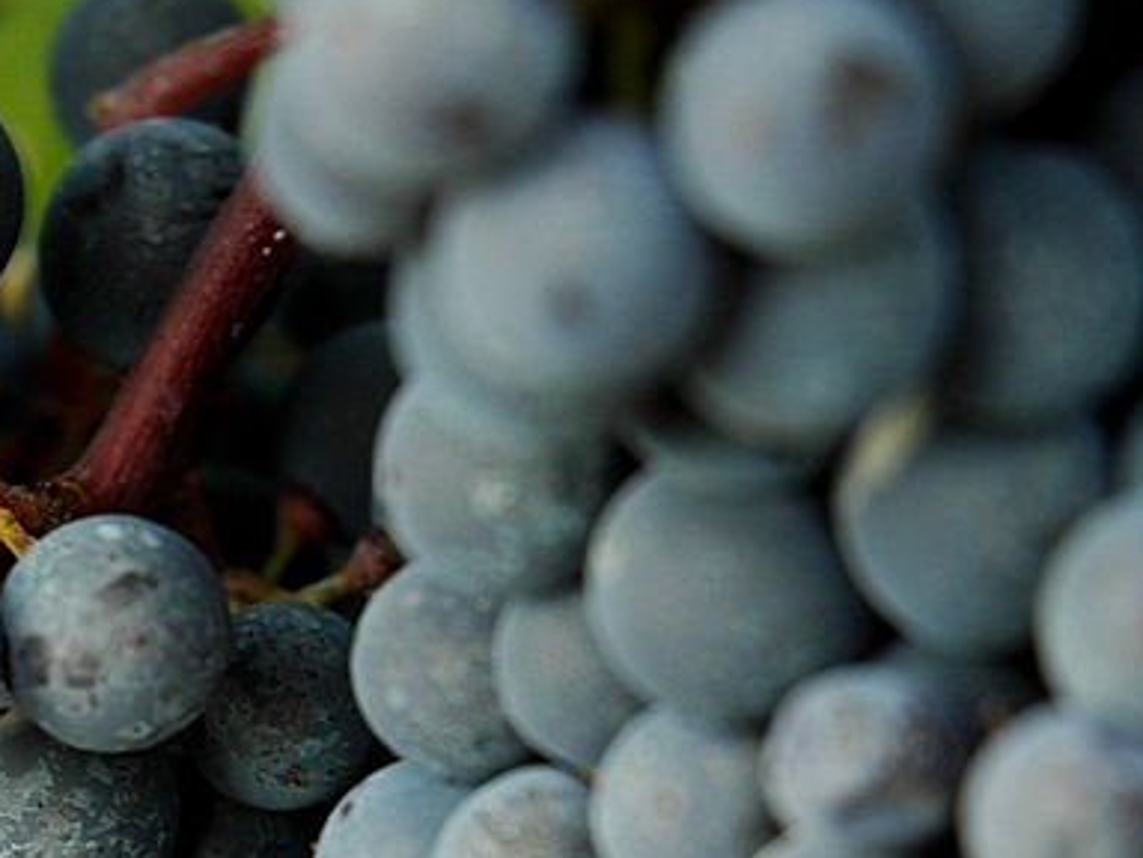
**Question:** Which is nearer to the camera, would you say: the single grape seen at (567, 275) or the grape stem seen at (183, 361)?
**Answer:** Comparing the single grape seen at (567, 275) with the grape stem seen at (183, 361), the nearer to the camera is the single grape.

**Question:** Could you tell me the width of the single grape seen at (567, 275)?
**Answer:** A gripper closing on the single grape seen at (567, 275) needs an opening of about 1.3 centimetres.

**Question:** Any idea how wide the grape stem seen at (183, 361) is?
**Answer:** The true width of the grape stem seen at (183, 361) is 0.4 centimetres.

